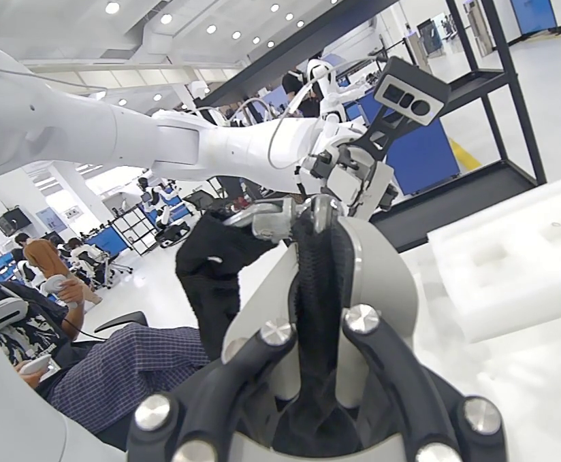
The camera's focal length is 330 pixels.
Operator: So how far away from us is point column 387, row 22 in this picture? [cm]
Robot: 479.3 cm.
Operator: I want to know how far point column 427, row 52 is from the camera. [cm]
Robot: 463.6 cm.
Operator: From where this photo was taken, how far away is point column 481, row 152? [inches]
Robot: 86.9 in.
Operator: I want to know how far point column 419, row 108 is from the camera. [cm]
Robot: 29.6 cm.
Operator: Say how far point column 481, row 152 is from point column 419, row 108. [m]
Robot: 2.362 m.
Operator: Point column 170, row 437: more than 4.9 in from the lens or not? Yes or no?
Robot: No.
